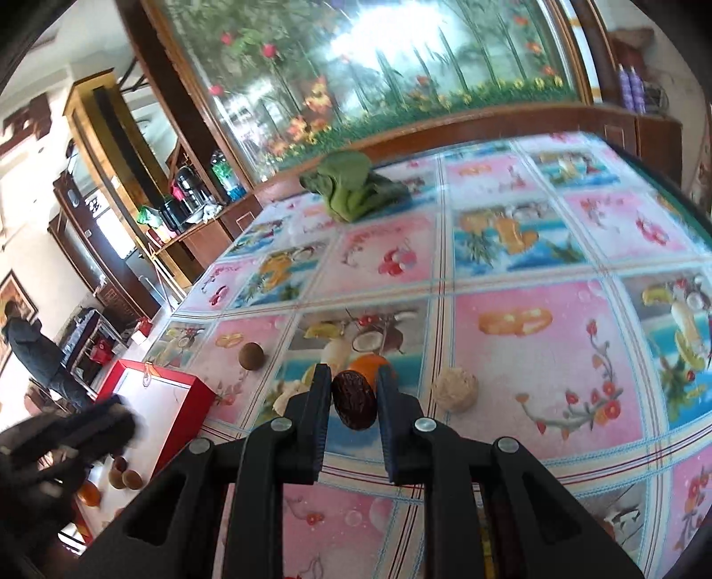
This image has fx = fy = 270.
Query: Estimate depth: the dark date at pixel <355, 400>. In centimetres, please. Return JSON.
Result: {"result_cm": 10.6}
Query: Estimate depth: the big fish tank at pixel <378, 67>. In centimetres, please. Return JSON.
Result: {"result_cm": 86.5}
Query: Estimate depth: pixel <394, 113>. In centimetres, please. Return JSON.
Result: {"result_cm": 100.1}
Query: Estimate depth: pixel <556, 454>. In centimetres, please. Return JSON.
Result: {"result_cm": 9.4}
